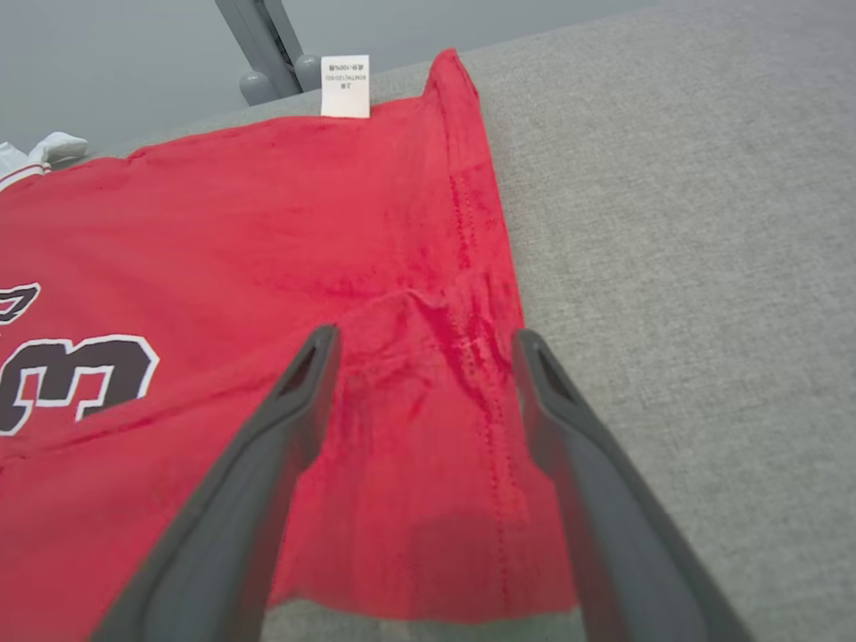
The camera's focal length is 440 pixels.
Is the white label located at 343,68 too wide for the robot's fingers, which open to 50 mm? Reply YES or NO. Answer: NO
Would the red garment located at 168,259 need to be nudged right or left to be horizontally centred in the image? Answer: Right
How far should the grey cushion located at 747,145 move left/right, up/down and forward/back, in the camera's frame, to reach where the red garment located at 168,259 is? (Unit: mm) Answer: Left: 248 mm; down: 45 mm; forward: 20 mm
